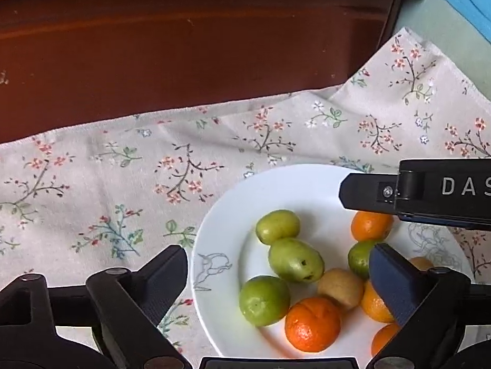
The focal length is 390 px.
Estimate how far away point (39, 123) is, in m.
0.284
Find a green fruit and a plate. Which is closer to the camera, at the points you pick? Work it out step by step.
Green fruit: pixel (263, 298), depth ≈ 20.6 cm
Plate: pixel (227, 255), depth ≈ 24.7 cm
Comparison: 20.6 < 24.7
Closer to the camera: green fruit
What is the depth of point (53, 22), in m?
0.237
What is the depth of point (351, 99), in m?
0.422
